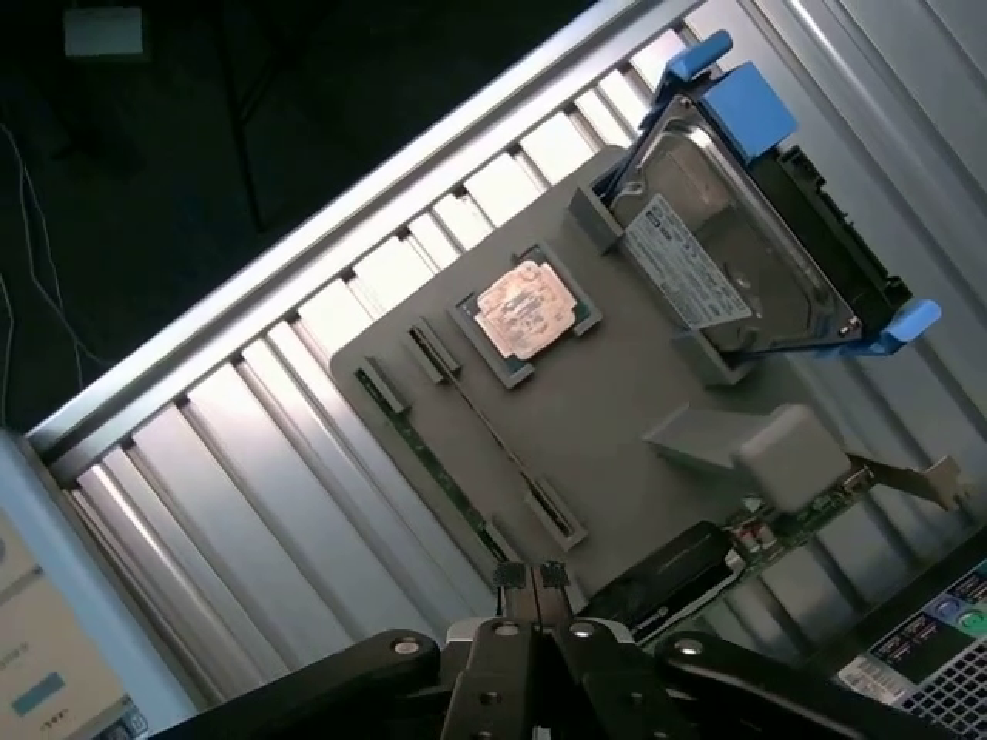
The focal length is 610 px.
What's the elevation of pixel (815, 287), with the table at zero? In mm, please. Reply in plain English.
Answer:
Pixel (815, 287) is 151 millimeters above the table.
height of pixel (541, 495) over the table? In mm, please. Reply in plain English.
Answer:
Pixel (541, 495) is 28 millimeters above the table.
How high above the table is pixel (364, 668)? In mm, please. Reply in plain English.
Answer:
Measured up from the table, pixel (364, 668) is at 255 millimeters.
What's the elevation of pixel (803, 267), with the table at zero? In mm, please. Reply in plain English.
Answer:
Measured up from the table, pixel (803, 267) is at 151 millimeters.
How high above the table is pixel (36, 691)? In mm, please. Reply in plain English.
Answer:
Pixel (36, 691) is 33 millimeters above the table.
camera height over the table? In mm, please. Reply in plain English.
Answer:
The lens's height over the table is 346 millimeters.
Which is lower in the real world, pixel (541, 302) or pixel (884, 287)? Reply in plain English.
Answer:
The one that's lower is pixel (541, 302).
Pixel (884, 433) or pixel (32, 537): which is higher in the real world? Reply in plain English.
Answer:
The one that's higher is pixel (32, 537).
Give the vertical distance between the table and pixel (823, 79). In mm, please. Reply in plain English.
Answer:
Measured up from the table, pixel (823, 79) is at 0 millimeters.
